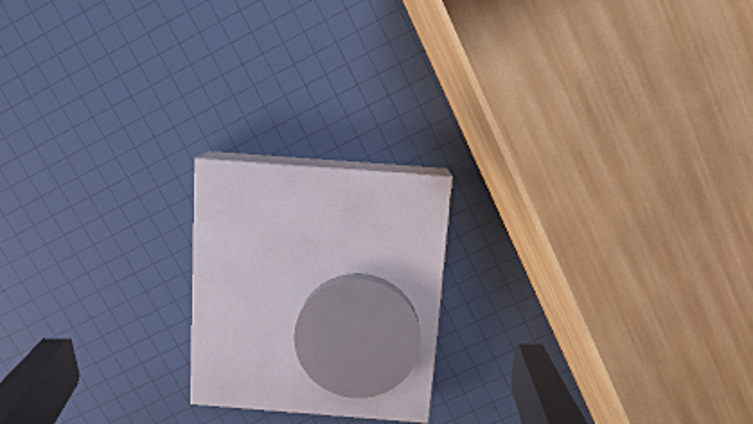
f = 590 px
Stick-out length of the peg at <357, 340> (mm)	6 millimetres
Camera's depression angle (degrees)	76°
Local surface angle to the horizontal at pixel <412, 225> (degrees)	0°
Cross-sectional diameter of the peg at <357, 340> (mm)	46 millimetres
